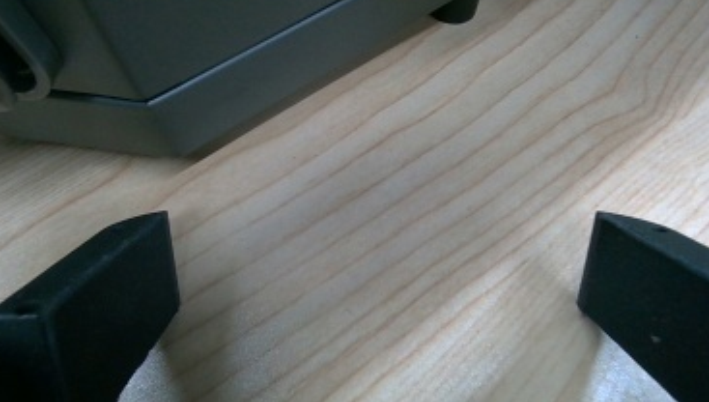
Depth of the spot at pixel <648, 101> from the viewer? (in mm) approx. 168 millimeters
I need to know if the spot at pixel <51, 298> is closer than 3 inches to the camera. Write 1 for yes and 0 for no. 1
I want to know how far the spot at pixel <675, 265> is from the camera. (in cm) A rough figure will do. approx. 7 centimeters
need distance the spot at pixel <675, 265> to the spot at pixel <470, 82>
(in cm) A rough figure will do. approx. 11 centimeters
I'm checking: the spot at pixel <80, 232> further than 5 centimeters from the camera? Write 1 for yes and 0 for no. 1
